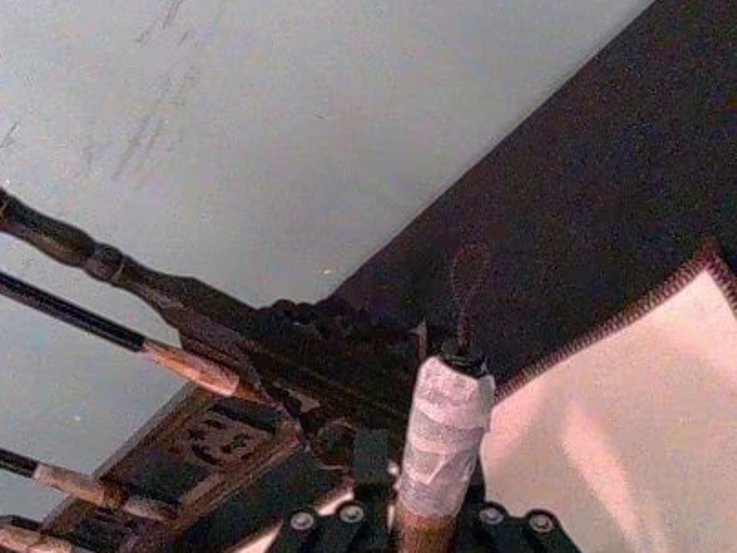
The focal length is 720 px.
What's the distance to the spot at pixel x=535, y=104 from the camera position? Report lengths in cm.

37.3

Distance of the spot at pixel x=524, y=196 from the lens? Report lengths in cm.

34.6

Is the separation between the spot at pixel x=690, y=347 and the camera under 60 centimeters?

Yes

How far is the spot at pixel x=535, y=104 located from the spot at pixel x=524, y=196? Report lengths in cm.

6.0

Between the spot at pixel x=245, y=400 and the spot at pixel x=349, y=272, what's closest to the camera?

spot at pixel x=245, y=400

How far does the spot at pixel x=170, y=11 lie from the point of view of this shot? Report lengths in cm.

34.4

